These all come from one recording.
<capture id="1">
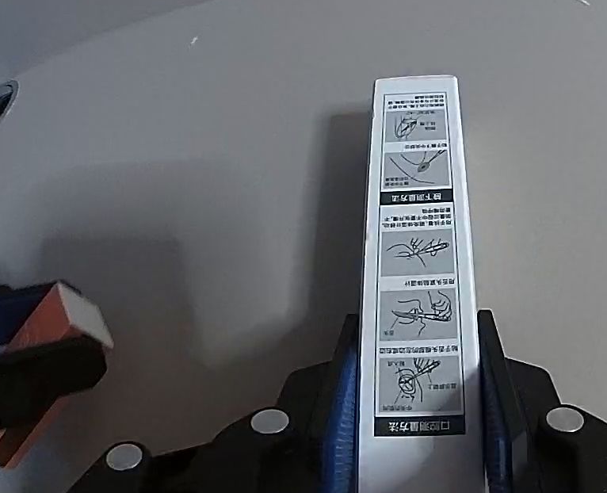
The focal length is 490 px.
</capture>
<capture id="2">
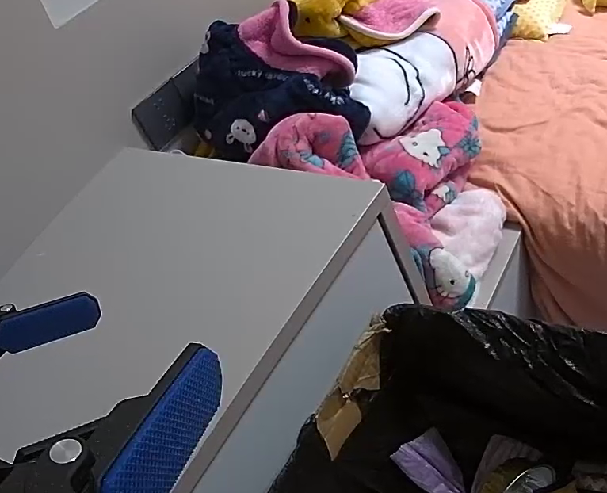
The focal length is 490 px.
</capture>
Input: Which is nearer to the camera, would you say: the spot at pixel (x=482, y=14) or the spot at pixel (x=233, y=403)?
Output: The spot at pixel (x=233, y=403)
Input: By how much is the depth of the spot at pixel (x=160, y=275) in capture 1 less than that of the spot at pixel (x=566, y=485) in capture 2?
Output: 22.8 cm
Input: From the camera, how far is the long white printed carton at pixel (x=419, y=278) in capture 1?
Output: 10.9 cm
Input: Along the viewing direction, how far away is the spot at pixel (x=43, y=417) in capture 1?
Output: 12.1 cm
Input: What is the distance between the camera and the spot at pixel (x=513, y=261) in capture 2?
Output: 69.5 cm
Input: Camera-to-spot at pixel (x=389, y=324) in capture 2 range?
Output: 42.5 cm
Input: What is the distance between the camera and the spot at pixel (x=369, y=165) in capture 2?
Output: 69.3 cm
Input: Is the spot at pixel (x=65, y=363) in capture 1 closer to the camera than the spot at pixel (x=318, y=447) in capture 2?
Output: Yes
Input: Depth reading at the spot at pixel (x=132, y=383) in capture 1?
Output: 15.3 cm
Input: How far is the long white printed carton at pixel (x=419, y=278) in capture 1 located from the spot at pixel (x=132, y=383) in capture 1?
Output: 10.3 cm
